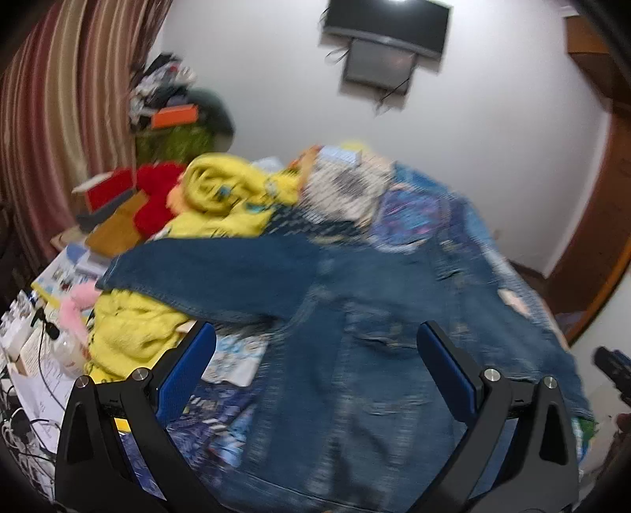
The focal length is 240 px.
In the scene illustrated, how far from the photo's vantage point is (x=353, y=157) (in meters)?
0.748

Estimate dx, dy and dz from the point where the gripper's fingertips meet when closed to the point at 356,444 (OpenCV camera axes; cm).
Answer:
(3.8, 14.5, 4.4)

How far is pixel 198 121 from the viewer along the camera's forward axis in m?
1.227

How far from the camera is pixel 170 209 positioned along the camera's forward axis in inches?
17.98

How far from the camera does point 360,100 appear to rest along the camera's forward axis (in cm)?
126.4

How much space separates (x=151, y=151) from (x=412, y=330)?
1632 mm

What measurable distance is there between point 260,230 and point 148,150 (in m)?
1.330

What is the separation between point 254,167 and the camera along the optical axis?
1.816ft

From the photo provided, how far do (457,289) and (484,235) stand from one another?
0.532 meters

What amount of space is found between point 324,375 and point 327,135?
1493 millimetres

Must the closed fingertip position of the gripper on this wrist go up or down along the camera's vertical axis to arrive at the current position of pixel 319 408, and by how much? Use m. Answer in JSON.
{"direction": "down", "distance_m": 0.122}

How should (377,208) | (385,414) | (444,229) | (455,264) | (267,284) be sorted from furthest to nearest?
(377,208) > (444,229) > (455,264) > (267,284) > (385,414)

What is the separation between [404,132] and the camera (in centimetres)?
132.3

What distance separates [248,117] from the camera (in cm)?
142.9

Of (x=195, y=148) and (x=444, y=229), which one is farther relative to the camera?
(x=195, y=148)

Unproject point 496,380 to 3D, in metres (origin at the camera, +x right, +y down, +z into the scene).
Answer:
(0.062, 0.043, 0.057)

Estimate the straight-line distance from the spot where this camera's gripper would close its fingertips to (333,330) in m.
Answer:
0.189

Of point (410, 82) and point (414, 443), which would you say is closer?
point (414, 443)

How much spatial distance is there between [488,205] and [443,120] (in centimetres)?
71.6

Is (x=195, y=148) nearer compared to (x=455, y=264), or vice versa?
(x=455, y=264)

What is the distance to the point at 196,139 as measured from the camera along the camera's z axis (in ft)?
4.260

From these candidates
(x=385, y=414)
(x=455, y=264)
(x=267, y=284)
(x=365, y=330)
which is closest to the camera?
(x=385, y=414)

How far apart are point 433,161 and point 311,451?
64.84 inches

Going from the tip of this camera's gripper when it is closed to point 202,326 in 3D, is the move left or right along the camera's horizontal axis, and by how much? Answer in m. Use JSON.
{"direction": "left", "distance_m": 0.052}

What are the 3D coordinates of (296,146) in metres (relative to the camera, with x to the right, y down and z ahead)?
(-0.132, -0.723, 1.509)

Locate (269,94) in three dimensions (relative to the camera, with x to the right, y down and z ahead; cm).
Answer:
(-31.0, -104.9, 131.9)

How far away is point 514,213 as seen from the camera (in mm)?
1408
